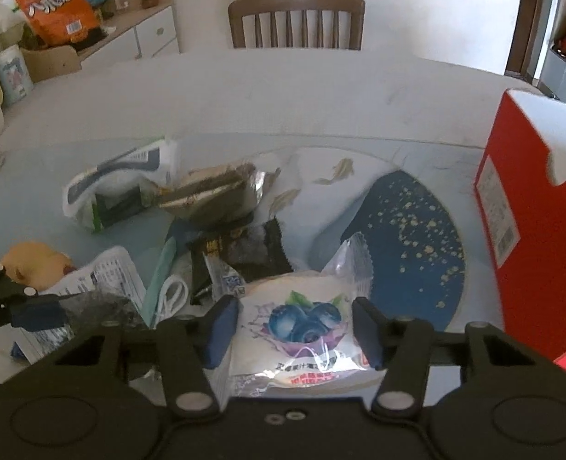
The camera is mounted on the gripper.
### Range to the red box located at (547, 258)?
15.9 cm.

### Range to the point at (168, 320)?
9.3 cm.

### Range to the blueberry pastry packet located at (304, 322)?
13.1 cm.

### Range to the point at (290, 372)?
12.9 cm.

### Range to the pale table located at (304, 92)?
44.0 cm.

